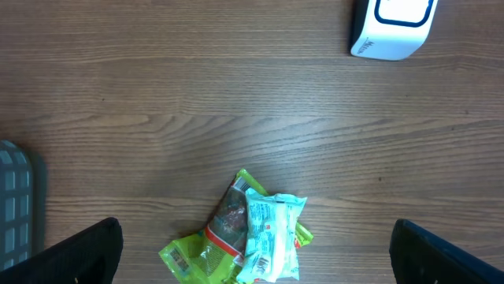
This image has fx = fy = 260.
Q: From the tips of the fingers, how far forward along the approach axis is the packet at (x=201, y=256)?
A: around 16.3 centimeters
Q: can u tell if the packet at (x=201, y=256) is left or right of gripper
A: left
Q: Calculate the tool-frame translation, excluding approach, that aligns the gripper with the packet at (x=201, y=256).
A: left: 6.7 centimeters / down: 20.7 centimeters
